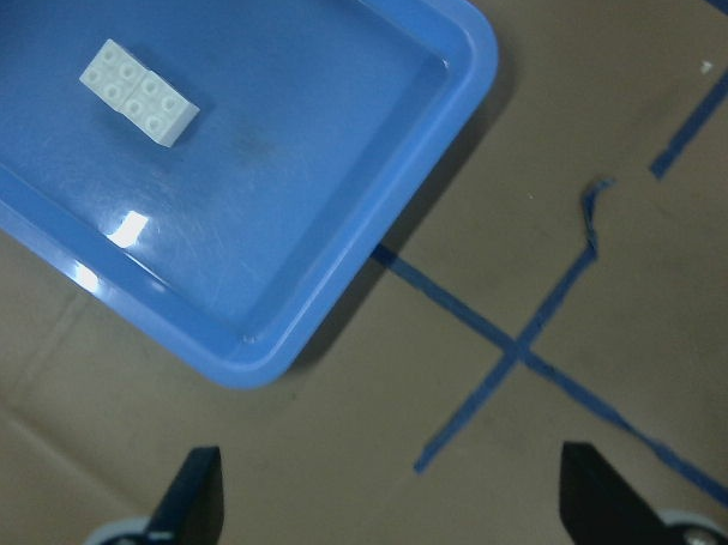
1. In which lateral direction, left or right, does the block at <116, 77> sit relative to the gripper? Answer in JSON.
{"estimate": "left"}
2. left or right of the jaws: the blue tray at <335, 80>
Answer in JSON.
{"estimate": "left"}
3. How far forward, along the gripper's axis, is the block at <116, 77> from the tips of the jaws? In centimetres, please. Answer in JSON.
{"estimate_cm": 19.6}
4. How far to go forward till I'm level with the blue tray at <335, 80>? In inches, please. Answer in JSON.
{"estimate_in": 8.0}
